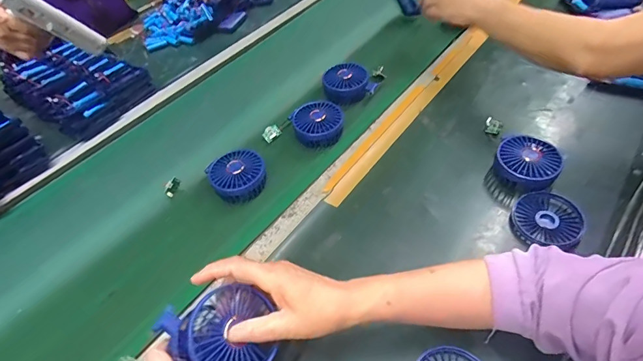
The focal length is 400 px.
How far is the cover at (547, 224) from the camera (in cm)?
55.1
